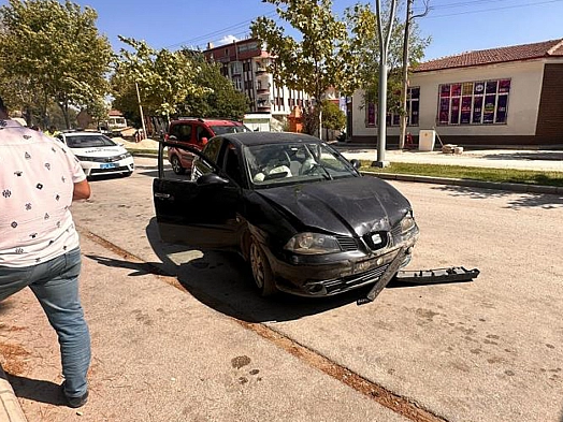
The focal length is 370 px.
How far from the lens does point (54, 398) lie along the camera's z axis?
251cm

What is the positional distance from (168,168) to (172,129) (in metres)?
2.34

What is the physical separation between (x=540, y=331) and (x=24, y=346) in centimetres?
416

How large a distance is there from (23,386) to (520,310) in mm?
3907

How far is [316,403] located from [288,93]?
65120mm

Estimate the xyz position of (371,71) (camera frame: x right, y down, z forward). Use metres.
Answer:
(5.14, -7.97, 21.03)

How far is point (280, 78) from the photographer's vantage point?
50.7 ft

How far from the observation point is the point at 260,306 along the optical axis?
3619mm

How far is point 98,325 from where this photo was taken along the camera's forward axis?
3.44 meters

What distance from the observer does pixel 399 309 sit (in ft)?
11.0

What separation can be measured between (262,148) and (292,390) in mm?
2764

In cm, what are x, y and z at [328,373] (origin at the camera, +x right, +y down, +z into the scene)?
(33, 113, 259)

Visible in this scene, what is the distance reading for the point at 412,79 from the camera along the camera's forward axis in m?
23.0

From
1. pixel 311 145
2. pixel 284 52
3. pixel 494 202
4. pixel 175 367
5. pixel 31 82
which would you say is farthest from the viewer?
pixel 31 82

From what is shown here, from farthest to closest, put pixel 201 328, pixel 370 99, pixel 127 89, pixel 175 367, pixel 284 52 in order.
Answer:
pixel 127 89, pixel 370 99, pixel 284 52, pixel 201 328, pixel 175 367

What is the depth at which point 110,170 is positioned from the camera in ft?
41.2

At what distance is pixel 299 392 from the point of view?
2.42 metres

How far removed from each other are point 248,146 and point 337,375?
9.10 feet

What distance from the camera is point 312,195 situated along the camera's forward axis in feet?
11.8

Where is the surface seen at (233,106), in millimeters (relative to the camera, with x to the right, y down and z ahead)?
(-5256, -11683, 42433)

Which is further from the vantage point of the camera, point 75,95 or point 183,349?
point 75,95

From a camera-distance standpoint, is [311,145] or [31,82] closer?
[311,145]

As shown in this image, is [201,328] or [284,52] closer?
[201,328]
